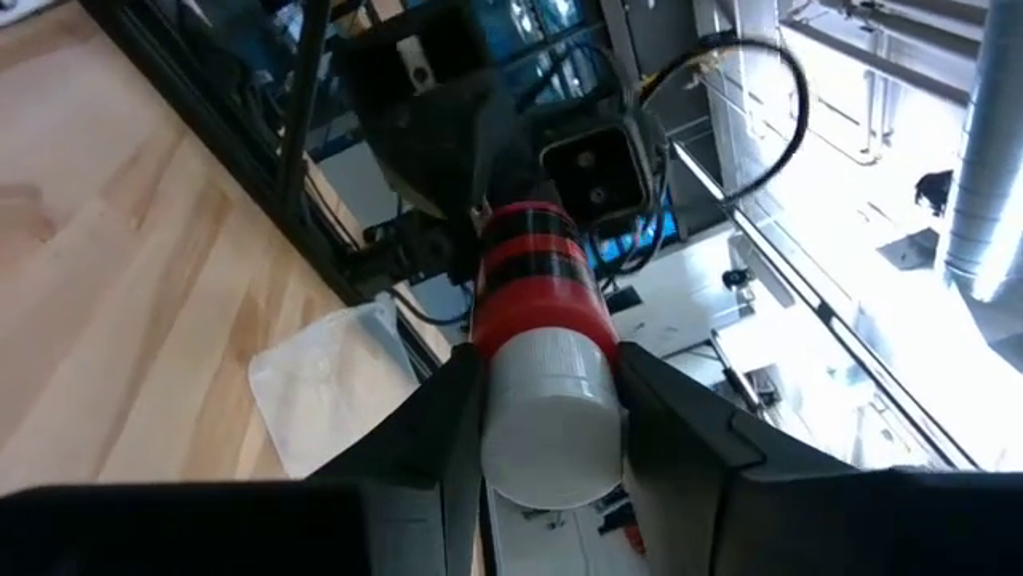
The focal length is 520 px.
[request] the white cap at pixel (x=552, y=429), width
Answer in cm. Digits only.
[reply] 2.2
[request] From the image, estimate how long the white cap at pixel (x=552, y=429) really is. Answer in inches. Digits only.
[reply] 1.3
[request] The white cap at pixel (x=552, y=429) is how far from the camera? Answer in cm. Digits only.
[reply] 8.6
